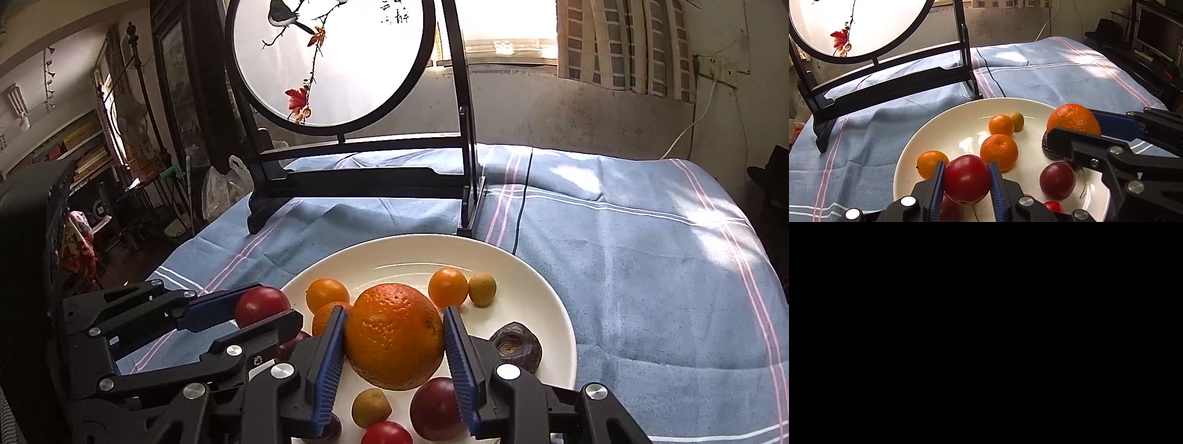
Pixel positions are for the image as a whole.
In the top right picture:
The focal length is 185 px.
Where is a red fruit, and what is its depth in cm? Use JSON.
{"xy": [966, 179], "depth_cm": 9.9}
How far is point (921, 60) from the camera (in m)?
0.515
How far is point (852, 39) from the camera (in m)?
0.258
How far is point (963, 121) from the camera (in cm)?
28.2
